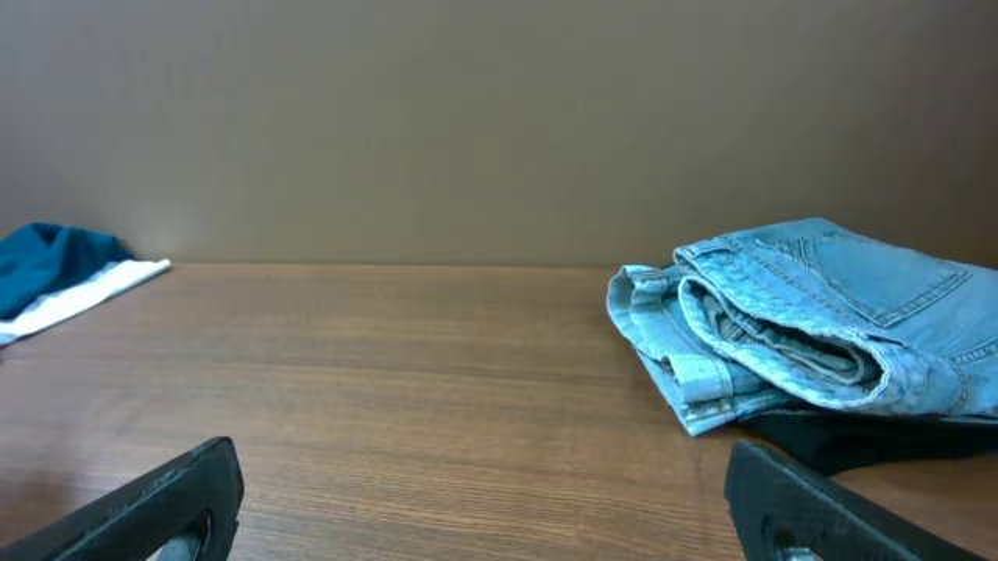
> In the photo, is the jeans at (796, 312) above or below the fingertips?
above
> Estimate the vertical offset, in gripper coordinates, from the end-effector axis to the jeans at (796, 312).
99 mm down
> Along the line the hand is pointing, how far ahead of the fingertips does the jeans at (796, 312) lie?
~245 mm
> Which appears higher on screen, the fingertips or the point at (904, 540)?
the fingertips
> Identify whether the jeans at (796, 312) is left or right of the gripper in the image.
right
